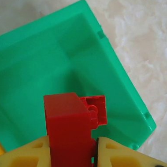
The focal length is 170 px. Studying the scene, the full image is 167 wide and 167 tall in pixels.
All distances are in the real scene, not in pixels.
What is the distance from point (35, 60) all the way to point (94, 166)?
0.511 feet

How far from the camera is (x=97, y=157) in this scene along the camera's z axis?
70 mm

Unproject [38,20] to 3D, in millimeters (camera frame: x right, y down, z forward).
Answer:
(-35, -50, 134)

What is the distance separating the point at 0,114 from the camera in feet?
0.388

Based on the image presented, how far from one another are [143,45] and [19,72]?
0.196 meters

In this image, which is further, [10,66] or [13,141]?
[10,66]

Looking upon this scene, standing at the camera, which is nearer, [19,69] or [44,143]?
[44,143]

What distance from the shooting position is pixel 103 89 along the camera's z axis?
0.633ft

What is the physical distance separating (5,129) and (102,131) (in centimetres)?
14.5

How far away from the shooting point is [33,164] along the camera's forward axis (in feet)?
0.229

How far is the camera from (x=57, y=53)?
21.6cm

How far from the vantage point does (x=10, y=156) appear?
0.222ft

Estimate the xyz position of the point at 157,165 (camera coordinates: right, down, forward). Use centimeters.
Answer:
(2.7, 3.0, 6.5)

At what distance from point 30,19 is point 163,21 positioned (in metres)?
0.228

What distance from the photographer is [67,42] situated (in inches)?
7.79

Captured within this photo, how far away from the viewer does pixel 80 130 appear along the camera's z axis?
0.079 metres

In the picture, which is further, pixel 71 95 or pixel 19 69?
pixel 19 69
